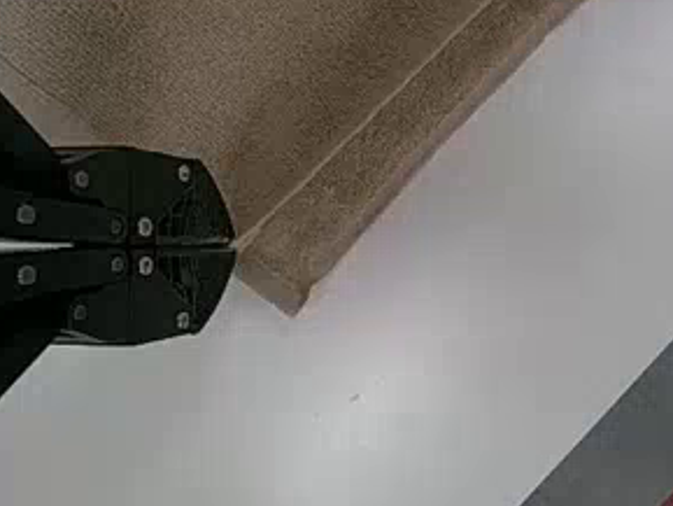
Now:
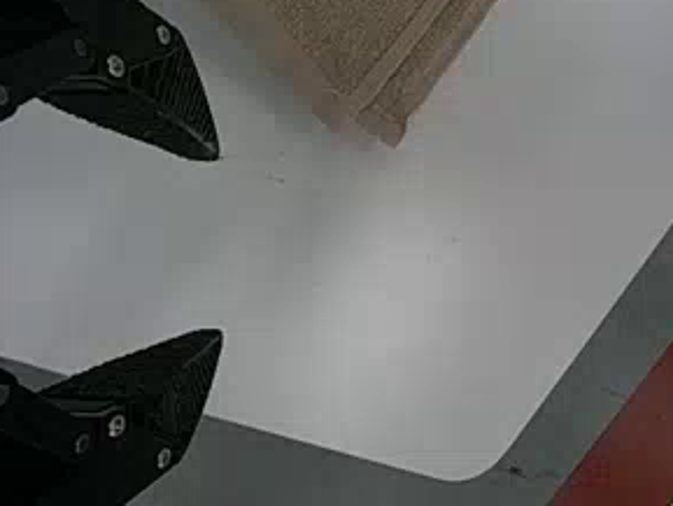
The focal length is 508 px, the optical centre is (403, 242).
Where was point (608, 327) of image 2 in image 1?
[603, 466]
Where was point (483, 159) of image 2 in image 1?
[396, 330]
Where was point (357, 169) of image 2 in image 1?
[255, 326]
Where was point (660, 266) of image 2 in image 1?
[664, 409]
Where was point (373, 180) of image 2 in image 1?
[271, 339]
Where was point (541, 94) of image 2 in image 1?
[465, 272]
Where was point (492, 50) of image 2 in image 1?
[413, 226]
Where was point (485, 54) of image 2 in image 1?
[405, 230]
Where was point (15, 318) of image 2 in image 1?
out of view
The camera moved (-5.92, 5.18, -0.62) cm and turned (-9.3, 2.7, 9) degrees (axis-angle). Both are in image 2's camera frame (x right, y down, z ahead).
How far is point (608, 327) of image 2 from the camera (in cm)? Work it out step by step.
Same point in image 1: (603, 466)
Lens distortion: small
Corrected for the turn = (603, 466) rotated by (9.3, -2.7, -9) degrees = (591, 341)
Parallax in x = 591 - 608 = -17 px
Pixels from centre = 591 - 403 = 188 px
Depth = (focal length * move right - pixels from centre * move ahead) / parallax = (508 * (-5.92) - 188 * (-0.62)) / (-17) = (-3007.36 - (-116.56)) / (-17) = -2890.8 / (-17) = 170.0 cm
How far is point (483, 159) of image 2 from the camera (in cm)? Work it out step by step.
Same point in image 1: (396, 330)
Lens distortion: small
Corrected for the turn = (396, 330) rotated by (9.3, -2.7, -9) degrees = (380, 249)
Parallax in x = 380 - 483 = -103 px
Pixels from centre = 380 - 403 = -23 px
Depth = (focal length * move right - pixels from centre * move ahead) / parallax = (508 * (-5.92) - (-23) * (-0.62)) / (-103) = (-3007.36 - 14.26) / (-103) = -3021.62 / (-103) = 29.3 cm
